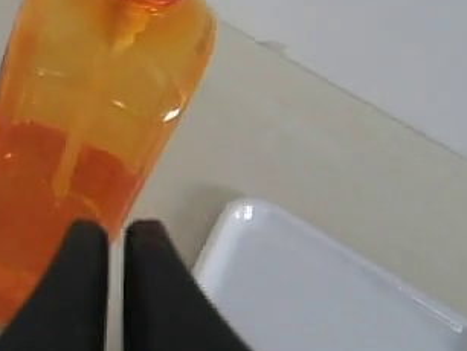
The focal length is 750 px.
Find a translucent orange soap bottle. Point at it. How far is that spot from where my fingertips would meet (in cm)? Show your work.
Where the fingertips would meet: at (127, 270), depth: about 12.0 cm
Translucent orange soap bottle: at (110, 43), depth: about 27.2 cm
Ahead = object depth - fingertip depth = 27.2 - 12.0 = 15.2 cm
Right of the fingertips: about -0.7 cm
Down from the fingertips: about -4.2 cm
Total distance = sqrt(ahead^2 + right^2 + down^2) = sqrt(15.2^2 + (-0.7)^2 + (-4.2)^2) = 15.8 cm
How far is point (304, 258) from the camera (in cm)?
49.5
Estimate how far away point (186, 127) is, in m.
0.552
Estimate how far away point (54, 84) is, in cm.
28.1
